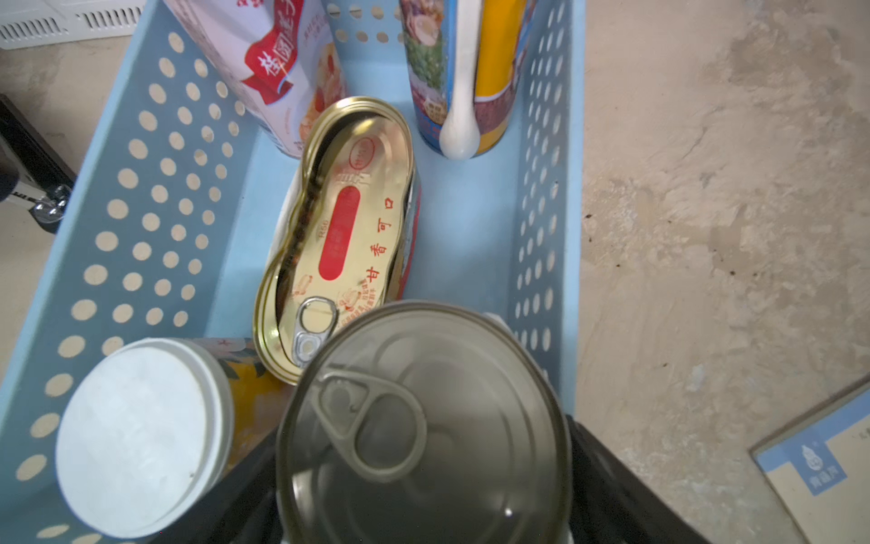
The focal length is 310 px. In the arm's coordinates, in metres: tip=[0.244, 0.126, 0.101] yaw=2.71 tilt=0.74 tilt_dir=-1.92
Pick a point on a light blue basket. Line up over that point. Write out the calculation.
Light blue basket: at (134, 273)
Spot straight below the gripper: (442, 404)
Gap right in the image ≈ -0.155 m
Gap up in the image ≈ 0.062 m
Image right, in the arm's axes = (cos(yaw), sin(yaw)) = (cos(2.71), sin(2.71)) = (-0.908, 0.418)
Image up, in the arm's axes = (-sin(yaw), cos(yaw)) = (-0.418, -0.908)
Move = gap right × image right + gap up × image up = -0.155 × (-0.908, 0.418) + 0.062 × (-0.418, -0.908) = (0.115, -0.121) m
Goal = tip + move = (0.244, 0.126) + (0.115, -0.121) = (0.359, 0.005) m
Length of the move = √(0.115² + (-0.121)²) = 0.167 m
Lined up already (within 0.02 m)? 0.167 ≥ 0.02, so no
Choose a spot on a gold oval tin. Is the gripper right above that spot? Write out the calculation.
Gold oval tin: at (358, 153)
Spot straight below the gripper: (442, 404)
Gap right in the image ≈ -0.047 m
Gap up in the image ≈ 0.130 m
Image right, in the arm's axes = (cos(yaw), sin(yaw)) = (cos(2.71), sin(2.71)) = (-0.908, 0.418)
Image up, in the arm's axes = (-sin(yaw), cos(yaw)) = (-0.418, -0.908)
Move = gap right × image right + gap up × image up = -0.047 × (-0.908, 0.418) + 0.130 × (-0.418, -0.908) = (-0.012, -0.138) m
Goal = tip + move = (0.244, 0.126) + (-0.012, -0.138) = (0.232, -0.012) m
Length of the move = √((-0.012)² + (-0.138)²) = 0.139 m
Lined up (within 0.02 m)? 0.139 ≥ 0.02, so no
